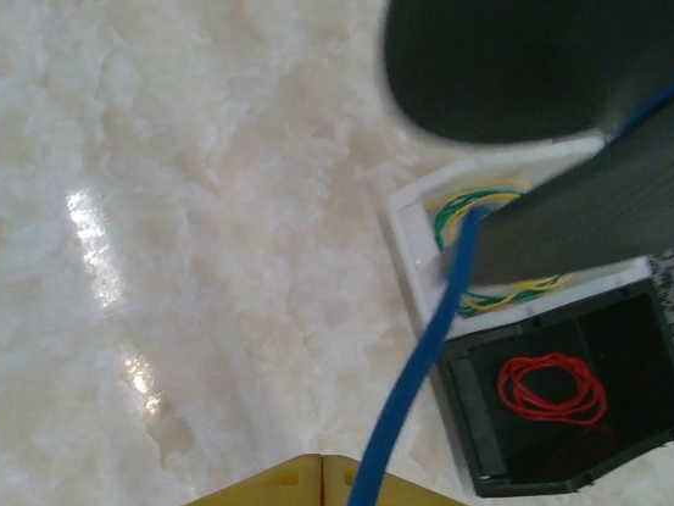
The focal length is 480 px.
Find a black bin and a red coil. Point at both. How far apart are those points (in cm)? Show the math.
Black bin: at (614, 329), depth ~ 41.0 cm
Red coil: at (519, 399), depth ~ 39.5 cm
Gap in the image plane ~ 10.5 cm
Depth gap = 41.0 - 39.5 = 1.5 cm
Distance = sqrt(gap in the image plane**2 + depth gap**2) = sqrt(10.5**2 + 1.5**2) = 10.6 cm
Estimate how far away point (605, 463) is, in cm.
33.5
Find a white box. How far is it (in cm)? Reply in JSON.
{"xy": [535, 163], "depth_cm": 37.5}
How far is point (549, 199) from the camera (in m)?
0.086
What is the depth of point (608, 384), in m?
0.427
